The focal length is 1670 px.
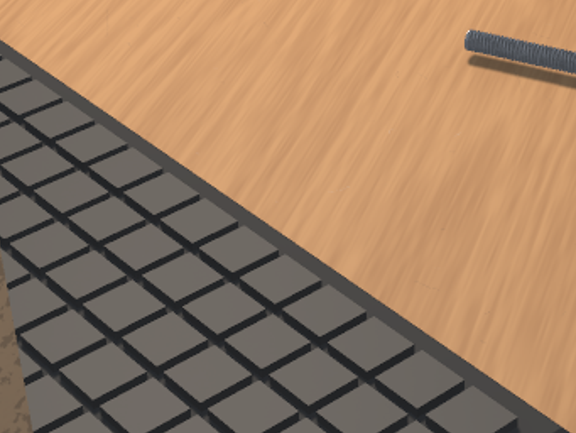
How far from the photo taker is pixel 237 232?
0.478 metres

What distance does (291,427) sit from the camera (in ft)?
1.342

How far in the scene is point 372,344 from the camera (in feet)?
1.421

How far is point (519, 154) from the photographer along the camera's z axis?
0.535 meters

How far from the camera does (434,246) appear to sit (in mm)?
496

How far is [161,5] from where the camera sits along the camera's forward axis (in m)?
0.633
